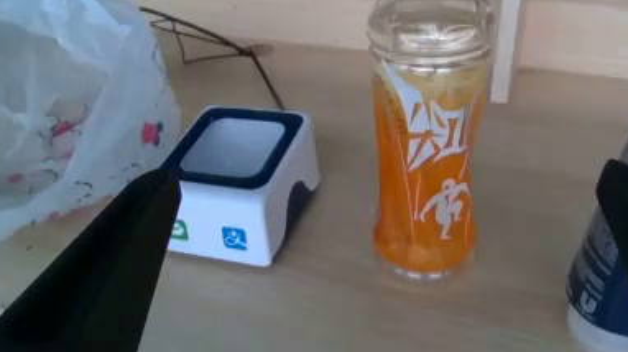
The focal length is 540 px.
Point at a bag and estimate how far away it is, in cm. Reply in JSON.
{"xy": [5, 112], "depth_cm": 55.8}
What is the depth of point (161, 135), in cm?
48.8
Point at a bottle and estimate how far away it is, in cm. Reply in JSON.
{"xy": [429, 28], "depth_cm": 26.4}
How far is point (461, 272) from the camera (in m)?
0.387
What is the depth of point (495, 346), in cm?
33.3
